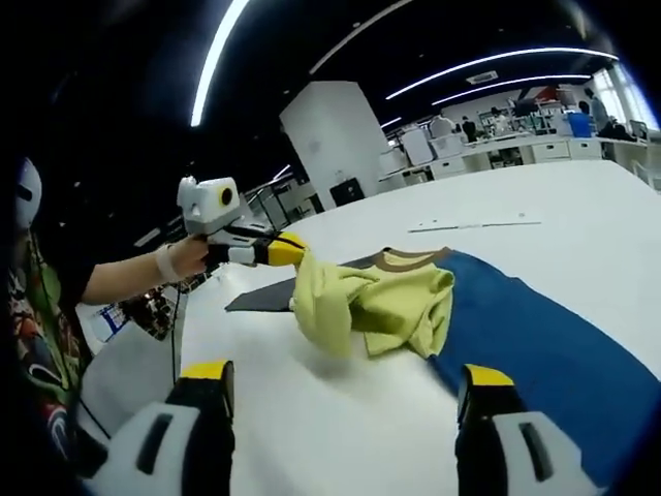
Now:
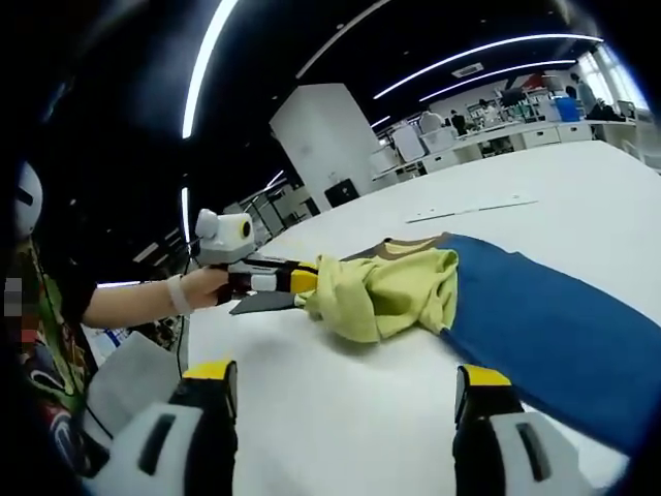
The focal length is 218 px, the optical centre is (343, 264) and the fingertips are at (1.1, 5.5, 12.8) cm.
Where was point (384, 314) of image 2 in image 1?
[374, 331]
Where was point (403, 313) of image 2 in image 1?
[394, 333]
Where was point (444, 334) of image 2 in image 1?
[432, 360]
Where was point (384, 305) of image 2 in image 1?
[375, 322]
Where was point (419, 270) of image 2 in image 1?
[414, 289]
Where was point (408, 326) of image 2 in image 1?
[397, 346]
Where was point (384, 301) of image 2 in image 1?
[376, 318]
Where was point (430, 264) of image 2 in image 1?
[425, 283]
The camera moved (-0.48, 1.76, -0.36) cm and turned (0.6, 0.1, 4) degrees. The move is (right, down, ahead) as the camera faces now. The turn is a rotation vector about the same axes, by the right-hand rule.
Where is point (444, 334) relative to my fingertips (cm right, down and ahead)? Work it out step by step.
Same point in image 1: (432, 360)
Lens distortion: too large to triangulate
Estimated depth: about 15.8 cm
Right of the camera: about 8.3 cm
Down from the camera: about 5.7 cm
From the fingertips = (right, down, depth) - fingertips = (8.3, 5.7, 15.8) - (1.1, 5.5, 12.8) = (7.2, 0.2, 3.0) cm
Would the fingertips close on that exact spot? no
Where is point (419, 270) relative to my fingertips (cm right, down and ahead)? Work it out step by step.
Same point in image 1: (414, 289)
Lens distortion: too large to triangulate
Estimated depth: about 22.6 cm
Right of the camera: about 8.3 cm
Down from the camera: about 0.6 cm
From the fingertips = (right, down, depth) - fingertips = (8.3, 0.6, 22.6) - (1.1, 5.5, 12.8) = (7.2, -4.9, 9.8) cm
Would the fingertips close on that exact spot? no
